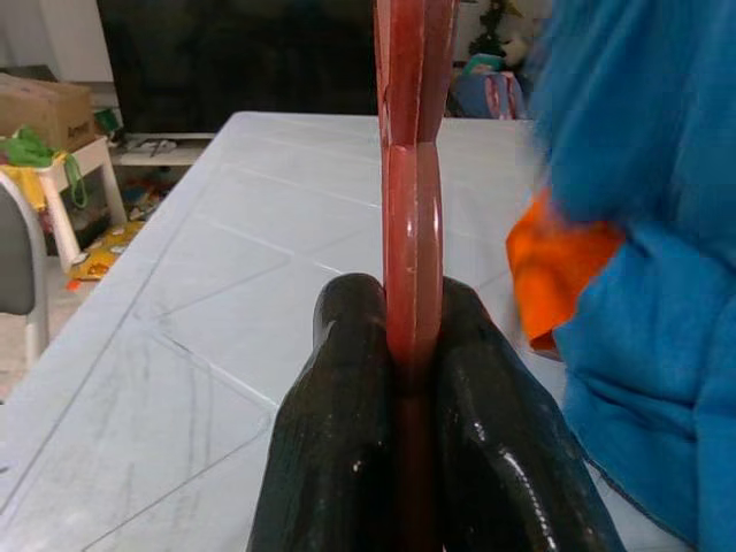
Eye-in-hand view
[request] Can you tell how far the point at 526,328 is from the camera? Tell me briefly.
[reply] The depth is 10.0 inches.
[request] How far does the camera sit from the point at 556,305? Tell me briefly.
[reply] 9.5 inches.
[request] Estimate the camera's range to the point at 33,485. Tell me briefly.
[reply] 6.6 inches, roughly.
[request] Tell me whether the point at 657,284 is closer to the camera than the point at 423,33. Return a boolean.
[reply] false
